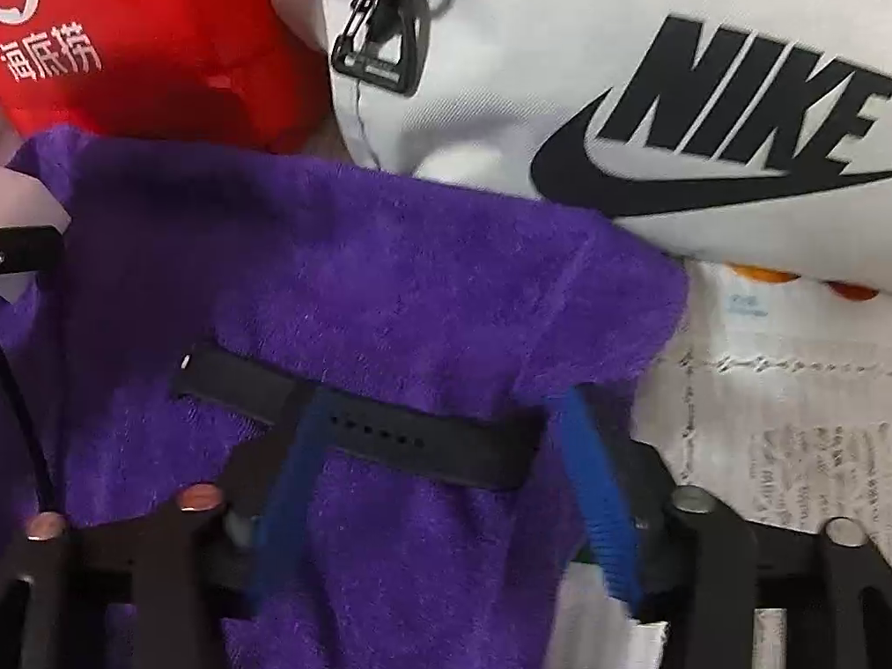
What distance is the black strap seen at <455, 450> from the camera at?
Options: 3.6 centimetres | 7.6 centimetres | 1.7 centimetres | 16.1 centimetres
16.1 centimetres
